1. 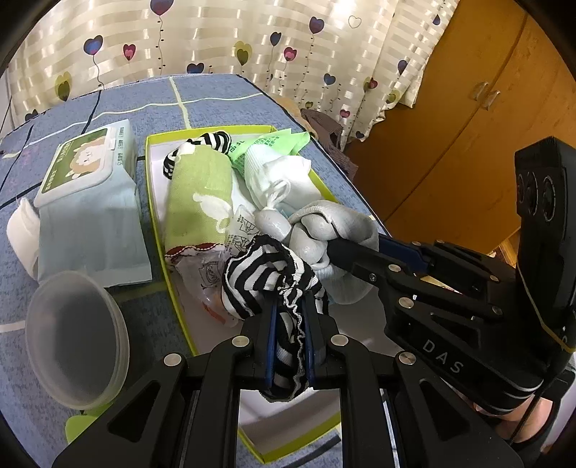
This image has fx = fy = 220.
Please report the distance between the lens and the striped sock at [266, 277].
around 11.0 cm
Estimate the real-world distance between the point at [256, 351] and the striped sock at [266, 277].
around 4.1 cm
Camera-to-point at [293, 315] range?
around 9.9 cm
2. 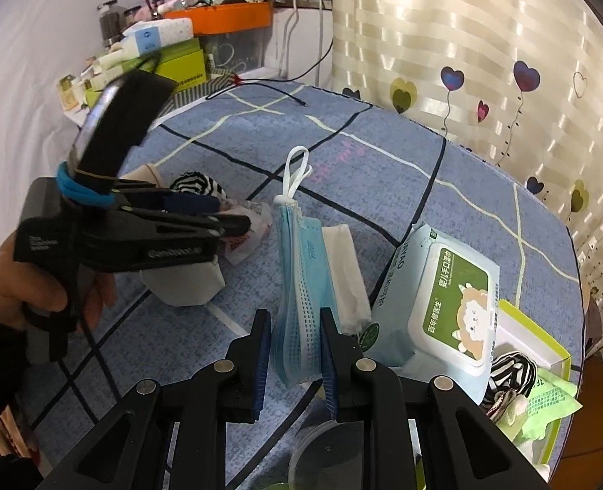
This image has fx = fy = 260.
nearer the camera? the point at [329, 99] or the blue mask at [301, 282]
the blue mask at [301, 282]
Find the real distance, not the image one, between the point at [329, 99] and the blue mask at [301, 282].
around 46.0 cm
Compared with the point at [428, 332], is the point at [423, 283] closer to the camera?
nope
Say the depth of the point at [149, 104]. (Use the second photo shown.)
around 9.4 cm
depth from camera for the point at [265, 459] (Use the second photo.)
around 13.5 cm
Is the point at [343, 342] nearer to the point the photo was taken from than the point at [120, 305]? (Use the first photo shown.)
yep
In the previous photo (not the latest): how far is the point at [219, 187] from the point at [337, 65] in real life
around 75.9 cm
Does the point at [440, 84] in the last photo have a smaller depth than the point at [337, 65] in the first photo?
yep
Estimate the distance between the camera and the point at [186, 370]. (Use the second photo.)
around 16.8 cm
